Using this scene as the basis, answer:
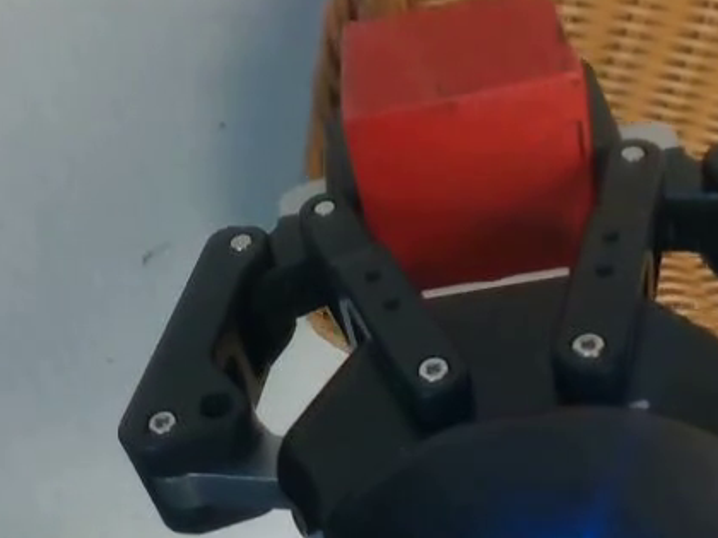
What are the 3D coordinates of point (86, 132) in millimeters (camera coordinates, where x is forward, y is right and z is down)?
(385, -101, -51)

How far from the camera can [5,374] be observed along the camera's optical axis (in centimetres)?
47.0

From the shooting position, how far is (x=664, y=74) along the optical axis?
371 millimetres

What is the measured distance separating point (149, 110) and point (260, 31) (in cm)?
5.2

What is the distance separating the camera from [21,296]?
17.26 inches

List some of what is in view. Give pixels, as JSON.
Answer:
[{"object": "cube", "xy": [469, 130]}]

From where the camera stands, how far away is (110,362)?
468 mm

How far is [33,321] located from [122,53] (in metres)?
0.142

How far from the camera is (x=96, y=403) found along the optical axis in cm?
48.6

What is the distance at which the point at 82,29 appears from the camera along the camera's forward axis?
35.7 cm

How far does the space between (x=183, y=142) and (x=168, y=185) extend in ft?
0.070

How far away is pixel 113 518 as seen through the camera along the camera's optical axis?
1.794 feet

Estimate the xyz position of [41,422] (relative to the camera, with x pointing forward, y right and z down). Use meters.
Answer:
(0.494, -0.151, 0.073)

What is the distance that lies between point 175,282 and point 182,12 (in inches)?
4.96

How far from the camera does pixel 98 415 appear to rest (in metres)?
0.492

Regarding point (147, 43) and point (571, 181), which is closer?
point (571, 181)

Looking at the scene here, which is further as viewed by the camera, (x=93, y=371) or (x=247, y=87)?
(x=93, y=371)
